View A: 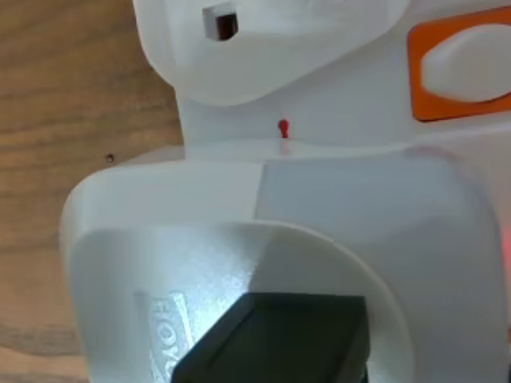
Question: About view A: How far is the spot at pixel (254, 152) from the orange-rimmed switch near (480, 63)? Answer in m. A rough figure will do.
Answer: 0.04 metres

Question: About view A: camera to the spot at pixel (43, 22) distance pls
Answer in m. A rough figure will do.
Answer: 0.14 metres

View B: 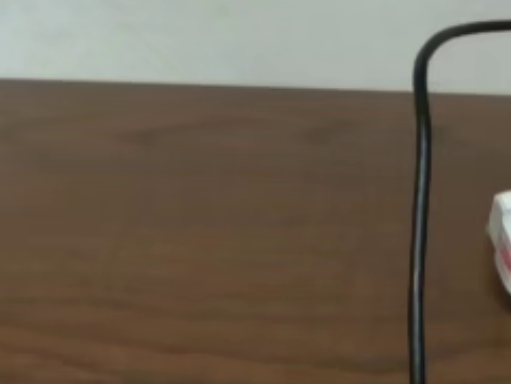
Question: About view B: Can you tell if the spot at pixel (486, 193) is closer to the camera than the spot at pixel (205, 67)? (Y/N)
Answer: Y

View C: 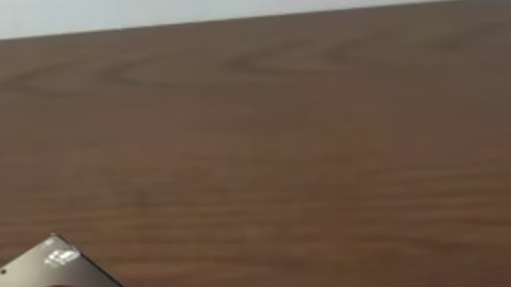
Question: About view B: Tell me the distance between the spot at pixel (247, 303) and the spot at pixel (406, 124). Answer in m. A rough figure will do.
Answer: 0.25 metres

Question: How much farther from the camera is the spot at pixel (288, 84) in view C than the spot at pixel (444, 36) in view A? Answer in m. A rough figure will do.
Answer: 0.43 metres

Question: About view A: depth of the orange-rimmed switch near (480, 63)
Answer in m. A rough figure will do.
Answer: 0.09 metres

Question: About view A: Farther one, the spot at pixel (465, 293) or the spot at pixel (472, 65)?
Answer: the spot at pixel (472, 65)

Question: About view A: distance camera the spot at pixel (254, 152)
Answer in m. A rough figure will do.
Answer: 0.09 metres

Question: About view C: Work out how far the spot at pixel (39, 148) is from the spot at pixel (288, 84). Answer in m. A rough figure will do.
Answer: 0.21 metres

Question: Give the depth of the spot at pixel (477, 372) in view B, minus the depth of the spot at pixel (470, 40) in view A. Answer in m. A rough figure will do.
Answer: 0.24 metres

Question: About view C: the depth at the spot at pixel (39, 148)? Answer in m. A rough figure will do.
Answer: 0.41 metres

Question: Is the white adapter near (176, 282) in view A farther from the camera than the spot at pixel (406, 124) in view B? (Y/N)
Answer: N

